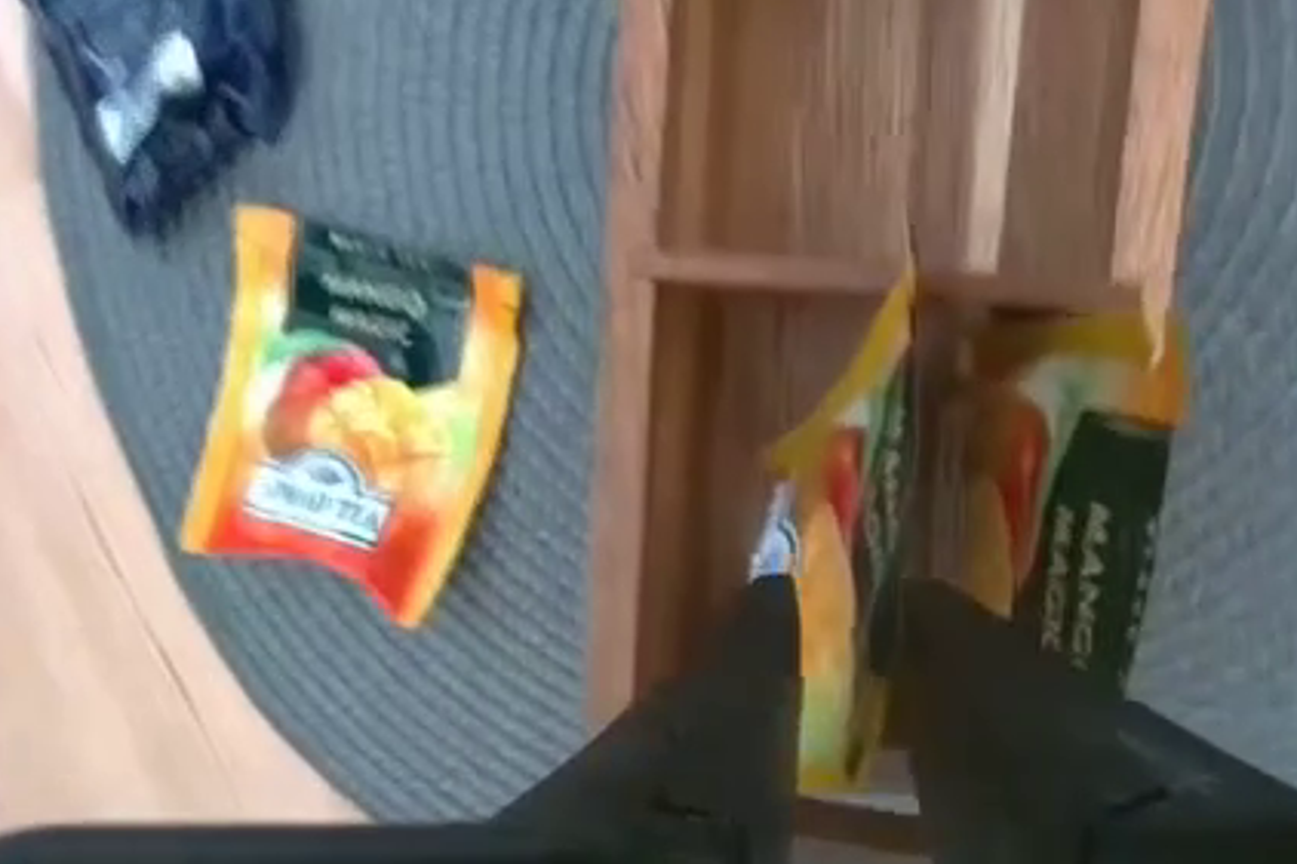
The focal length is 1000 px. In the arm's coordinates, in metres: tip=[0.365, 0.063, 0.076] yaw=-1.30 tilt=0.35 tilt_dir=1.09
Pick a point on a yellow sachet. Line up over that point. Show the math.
Yellow sachet: at (849, 554)
Where the gripper would land: (858, 618)
Gap right in the picture ≈ -0.001 m
Gap up in the picture ≈ 0.008 m
Picture right, in the arm's axes = (cos(yaw), sin(yaw)) = (cos(-1.30), sin(-1.30)) = (0.267, -0.964)
Picture up, in the arm's axes = (-sin(yaw), cos(yaw)) = (0.964, 0.267)
Move = gap right × picture right + gap up × picture up = -0.001 × (0.267, -0.964) + 0.008 × (0.964, 0.267) = (0.007, 0.003) m
Goal = tip + move = (0.365, 0.063) + (0.007, 0.003) = (0.372, 0.066) m
Length of the move = √(0.007² + 0.003²) = 0.008 m
Lined up before the move (within 0.02 m)? 0.008 < 0.02, so yes
